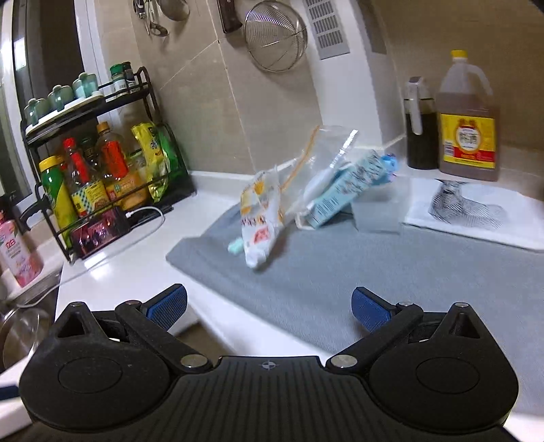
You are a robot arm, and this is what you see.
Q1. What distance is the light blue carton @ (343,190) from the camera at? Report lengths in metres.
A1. Its depth is about 0.322 m.

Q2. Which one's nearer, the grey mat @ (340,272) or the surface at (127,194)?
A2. The grey mat @ (340,272), it seems.

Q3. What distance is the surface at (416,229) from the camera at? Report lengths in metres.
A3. It's 0.290 m away.

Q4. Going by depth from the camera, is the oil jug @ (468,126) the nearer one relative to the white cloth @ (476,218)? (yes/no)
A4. no

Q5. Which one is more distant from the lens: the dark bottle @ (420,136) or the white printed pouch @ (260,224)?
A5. The farther one is the dark bottle.

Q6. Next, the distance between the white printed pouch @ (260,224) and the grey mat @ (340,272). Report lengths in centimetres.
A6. It's about 13.0 cm.

